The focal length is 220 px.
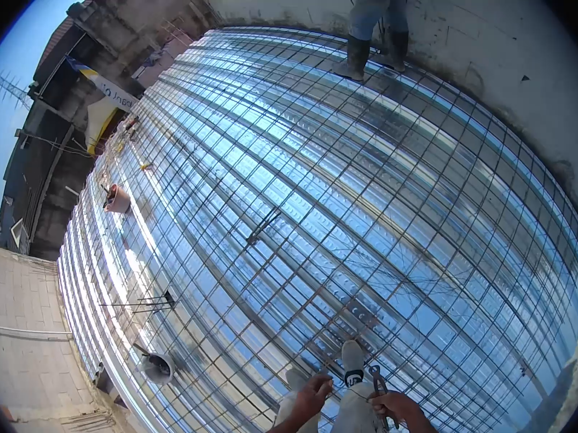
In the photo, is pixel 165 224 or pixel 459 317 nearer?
pixel 459 317

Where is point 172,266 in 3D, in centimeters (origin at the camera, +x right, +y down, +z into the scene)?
(-82.1, 34.5, 137.9)

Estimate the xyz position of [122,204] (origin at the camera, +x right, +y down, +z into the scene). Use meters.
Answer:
(-1.469, -0.123, 1.555)

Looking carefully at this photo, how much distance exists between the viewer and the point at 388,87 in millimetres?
1228

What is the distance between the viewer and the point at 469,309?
77.1 centimetres

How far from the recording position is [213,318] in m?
1.197

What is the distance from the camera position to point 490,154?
897mm

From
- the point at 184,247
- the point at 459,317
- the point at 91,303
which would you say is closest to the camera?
the point at 459,317

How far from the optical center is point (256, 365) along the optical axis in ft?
3.412

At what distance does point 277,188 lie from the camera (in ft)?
4.036

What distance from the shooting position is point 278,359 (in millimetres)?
995

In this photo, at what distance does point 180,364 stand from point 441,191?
6.433ft

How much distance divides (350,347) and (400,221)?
2.150 feet

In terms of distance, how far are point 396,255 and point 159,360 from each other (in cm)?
159.4

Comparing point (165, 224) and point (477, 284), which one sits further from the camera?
point (165, 224)

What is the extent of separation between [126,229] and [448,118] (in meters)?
2.728

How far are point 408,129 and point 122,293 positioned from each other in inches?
99.69

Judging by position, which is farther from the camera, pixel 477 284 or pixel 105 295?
pixel 105 295

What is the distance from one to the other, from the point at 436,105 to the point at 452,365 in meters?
1.549

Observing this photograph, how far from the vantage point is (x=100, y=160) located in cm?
226.1

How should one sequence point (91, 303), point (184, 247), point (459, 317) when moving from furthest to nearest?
point (91, 303), point (184, 247), point (459, 317)

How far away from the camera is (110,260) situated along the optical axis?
165.9 centimetres

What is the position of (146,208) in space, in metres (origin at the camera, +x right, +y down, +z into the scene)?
(-1.190, -0.082, 1.586)
